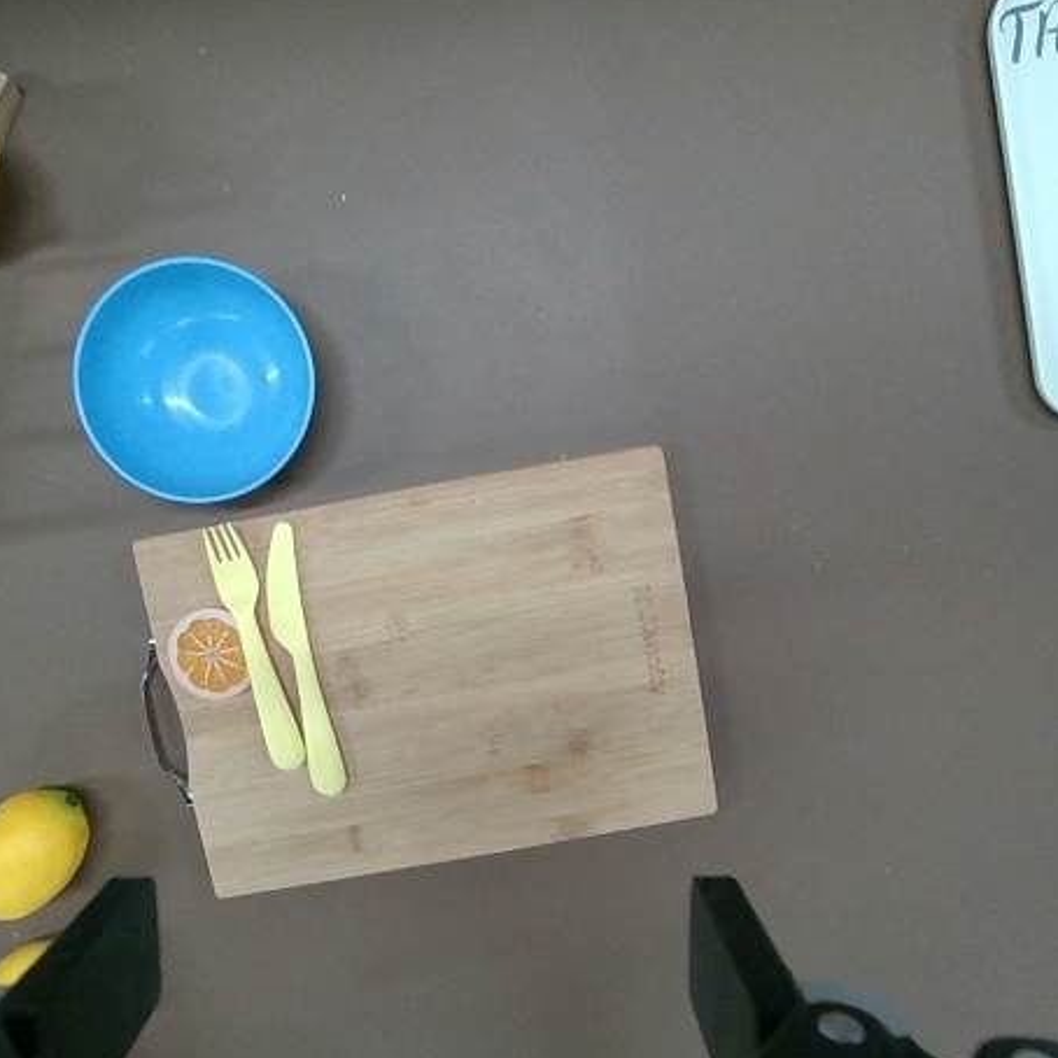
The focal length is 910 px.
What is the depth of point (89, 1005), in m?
0.124
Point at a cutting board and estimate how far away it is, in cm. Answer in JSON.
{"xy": [443, 665], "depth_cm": 56.2}
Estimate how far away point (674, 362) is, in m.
0.553
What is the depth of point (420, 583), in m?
0.555
